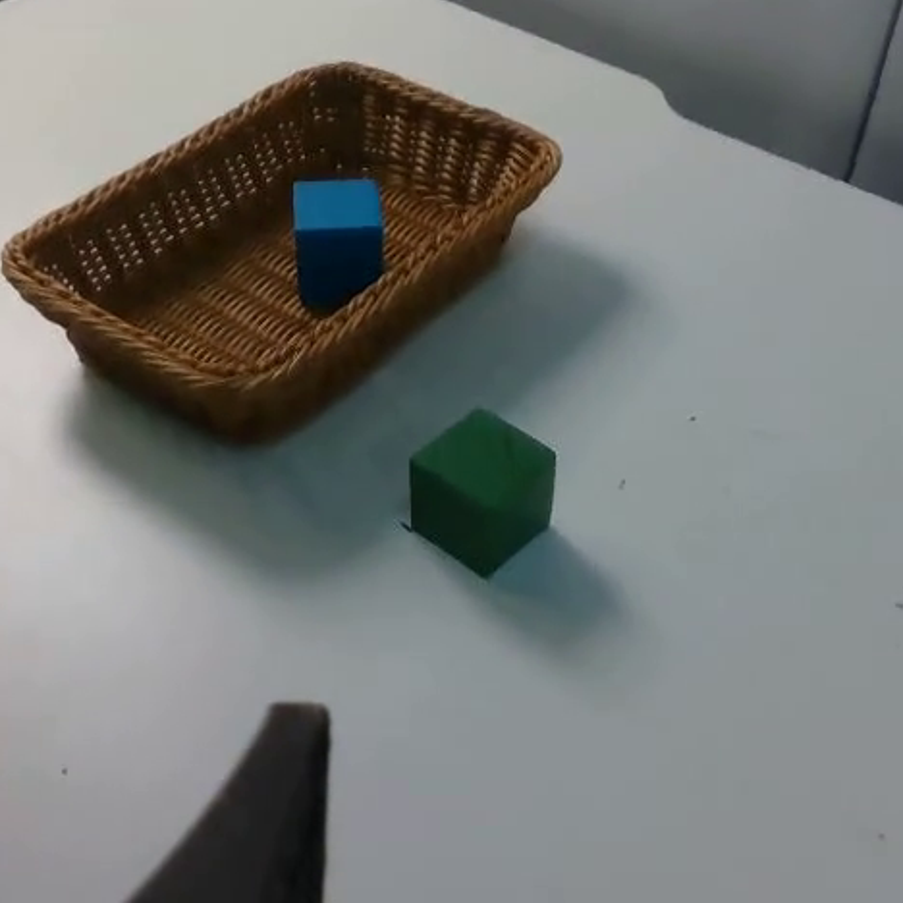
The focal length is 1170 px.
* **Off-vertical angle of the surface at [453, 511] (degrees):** 1
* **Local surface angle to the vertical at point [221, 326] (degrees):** 89
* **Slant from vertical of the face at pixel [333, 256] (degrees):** 0
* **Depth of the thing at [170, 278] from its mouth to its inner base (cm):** 6.0
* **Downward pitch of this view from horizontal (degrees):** 45
